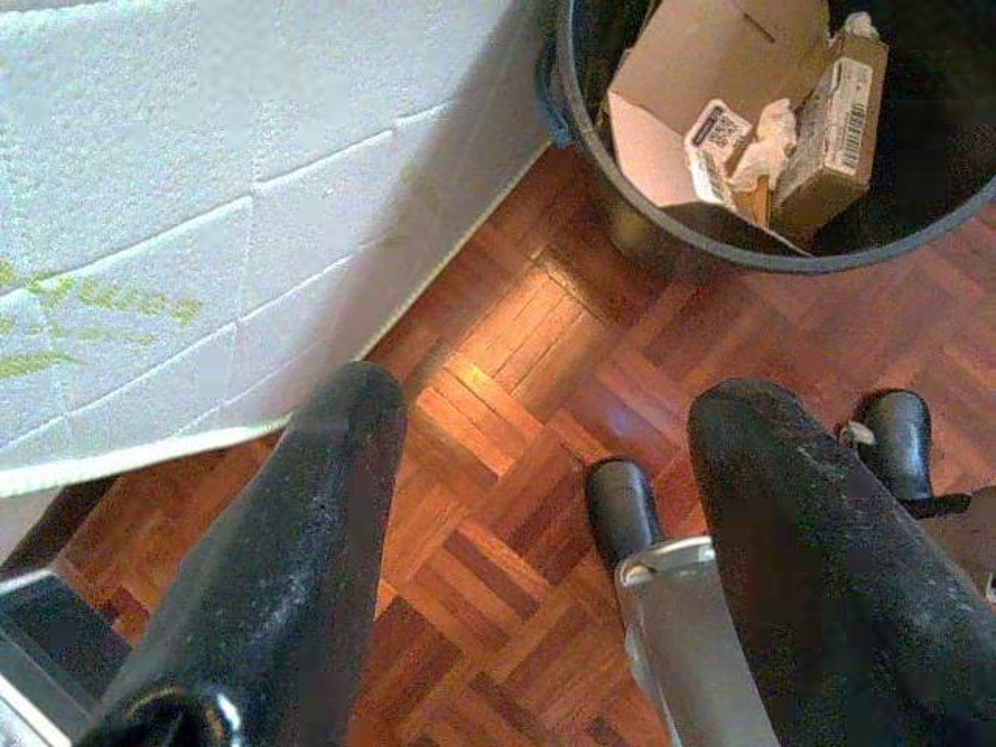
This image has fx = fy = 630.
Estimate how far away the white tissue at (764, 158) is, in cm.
48.4
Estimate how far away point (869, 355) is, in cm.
64.9
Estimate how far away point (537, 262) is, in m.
0.68
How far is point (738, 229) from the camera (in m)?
0.44
